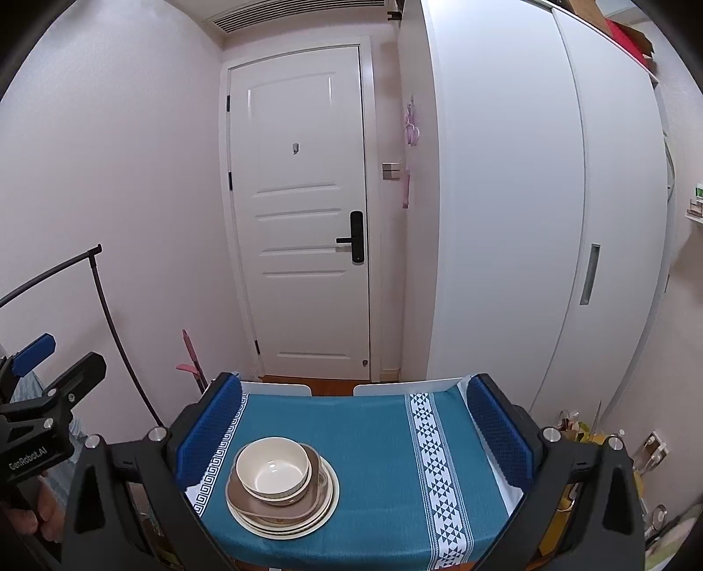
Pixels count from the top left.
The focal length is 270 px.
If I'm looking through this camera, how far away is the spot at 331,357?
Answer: It's about 185.7 centimeters away.
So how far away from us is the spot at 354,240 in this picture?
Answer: Looks like 148.2 centimeters.
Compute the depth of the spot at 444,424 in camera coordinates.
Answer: Around 55.6 centimeters.
